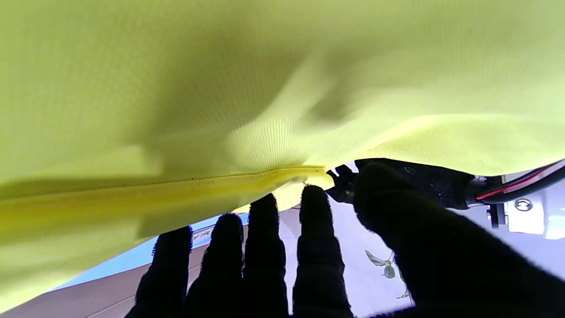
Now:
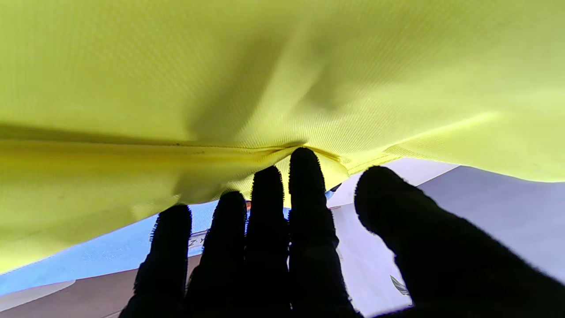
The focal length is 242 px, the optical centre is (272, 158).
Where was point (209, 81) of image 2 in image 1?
[228, 121]
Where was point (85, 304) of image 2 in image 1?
[77, 300]
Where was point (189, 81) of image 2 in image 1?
[212, 123]
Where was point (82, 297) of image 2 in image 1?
[73, 294]
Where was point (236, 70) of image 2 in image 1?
[251, 112]
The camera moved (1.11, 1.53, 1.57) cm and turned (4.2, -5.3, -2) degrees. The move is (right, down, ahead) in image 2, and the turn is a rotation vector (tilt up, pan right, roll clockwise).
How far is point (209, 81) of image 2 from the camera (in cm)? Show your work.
In image 1: (228, 121)
Lens distortion: small
With the camera's turn undone = (228, 121) rotated by (-4.2, 5.3, 2) degrees = (252, 138)
Parallax in y = 138 − 81 = 57 px
Pixels from centre = 138 − 158 = -20 px
Depth = (focal length × move down − pixels from centre × move ahead) ÷ parallax = (242 × 1.53 − (-20) × 1.57) ÷ 57 = (370.26 − (-31.4)) ÷ 57 = 401.66 ÷ 57 = 7.0 cm
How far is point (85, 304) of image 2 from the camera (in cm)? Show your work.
In image 1: (77, 300)
Lens distortion: small
With the camera's turn undone = (77, 300) rotated by (-4.2, 5.3, 2) degrees = (99, 308)
Parallax in x = 99 − 85 = 14 px
Pixels from centre = 99 − 272 = -173 px
Depth = (focal length × move right − pixels from centre × move ahead) ÷ parallax = (242 × 1.11 − (-173) × 1.57) ÷ 14 = (268.62 − (-271.61)) ÷ 14 = 540.23 ÷ 14 = 38.6 cm
